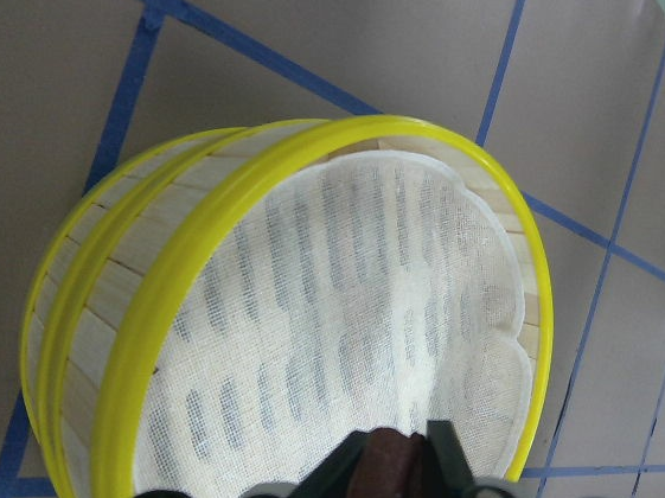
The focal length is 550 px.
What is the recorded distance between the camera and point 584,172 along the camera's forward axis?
1.627 ft

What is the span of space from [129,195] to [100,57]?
0.265ft

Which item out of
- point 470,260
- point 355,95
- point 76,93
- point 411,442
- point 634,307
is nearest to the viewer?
point 411,442

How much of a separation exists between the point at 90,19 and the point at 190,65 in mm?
47

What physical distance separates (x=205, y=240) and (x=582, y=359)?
50.1 centimetres

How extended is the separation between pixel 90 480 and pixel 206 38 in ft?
0.68

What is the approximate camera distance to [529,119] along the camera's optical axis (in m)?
0.44

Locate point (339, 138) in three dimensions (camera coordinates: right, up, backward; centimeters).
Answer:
(0.2, 3.8, -18.8)

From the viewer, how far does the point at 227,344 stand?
8.26 inches

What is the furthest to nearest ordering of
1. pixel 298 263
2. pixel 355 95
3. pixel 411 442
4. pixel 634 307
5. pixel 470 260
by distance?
pixel 634 307 > pixel 355 95 > pixel 470 260 > pixel 298 263 > pixel 411 442

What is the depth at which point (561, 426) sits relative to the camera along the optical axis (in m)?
0.55

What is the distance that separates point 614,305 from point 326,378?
17.60 inches

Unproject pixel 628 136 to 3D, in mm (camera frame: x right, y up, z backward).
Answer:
(293, 111, -532)

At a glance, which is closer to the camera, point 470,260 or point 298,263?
point 298,263

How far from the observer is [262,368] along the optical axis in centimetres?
22.1

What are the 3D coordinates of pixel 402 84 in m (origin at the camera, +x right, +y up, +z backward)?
(0.045, 0.106, -0.355)

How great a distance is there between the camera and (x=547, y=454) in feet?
1.77

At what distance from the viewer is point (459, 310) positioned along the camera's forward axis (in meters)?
0.29

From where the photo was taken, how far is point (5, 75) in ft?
0.76

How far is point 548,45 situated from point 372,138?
30.6 cm

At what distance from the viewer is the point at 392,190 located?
245 millimetres

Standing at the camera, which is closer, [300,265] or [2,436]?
[300,265]

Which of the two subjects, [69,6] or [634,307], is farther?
[634,307]
